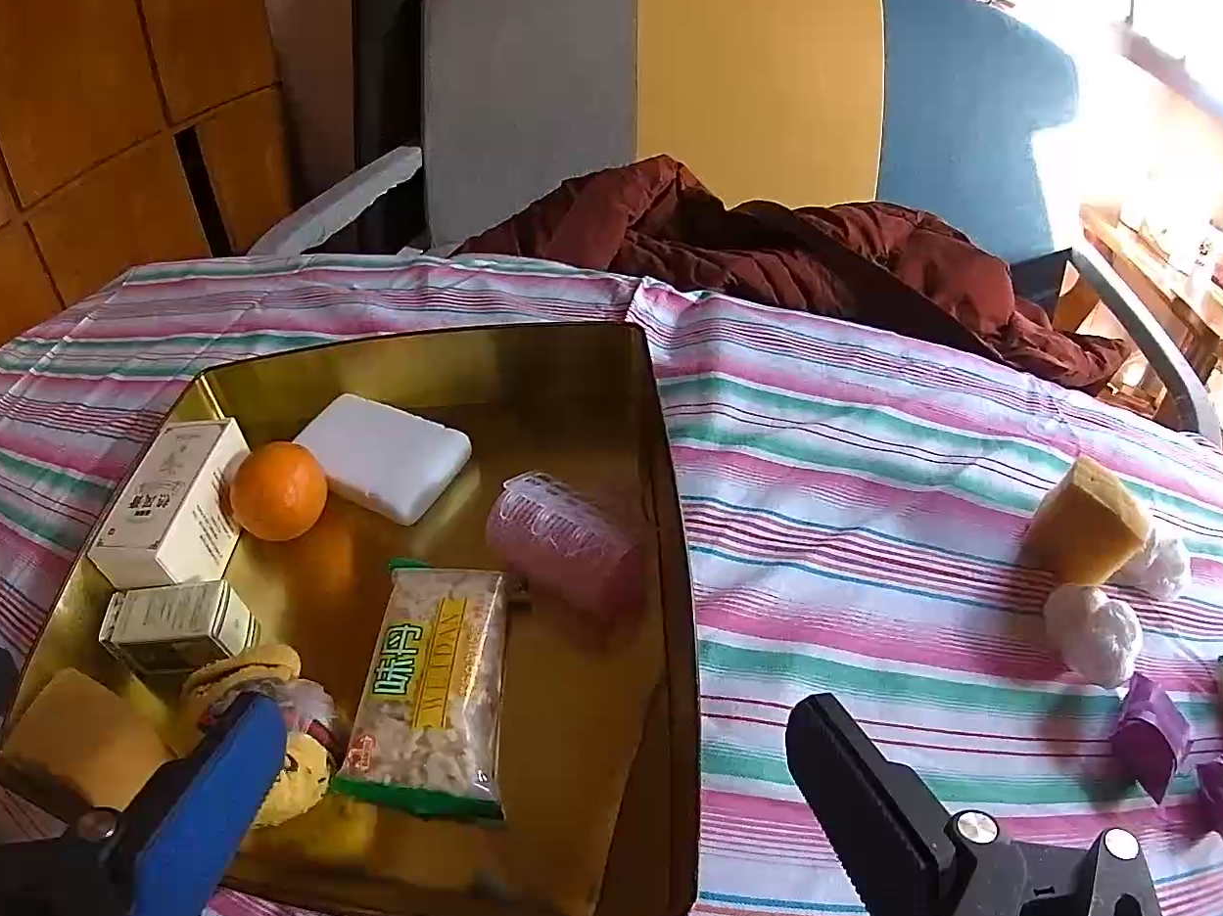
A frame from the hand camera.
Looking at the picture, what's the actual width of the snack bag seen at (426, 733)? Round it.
roughly 5 centimetres
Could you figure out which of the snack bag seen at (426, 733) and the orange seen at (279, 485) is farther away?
the orange
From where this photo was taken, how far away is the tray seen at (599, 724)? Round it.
roughly 22 centimetres
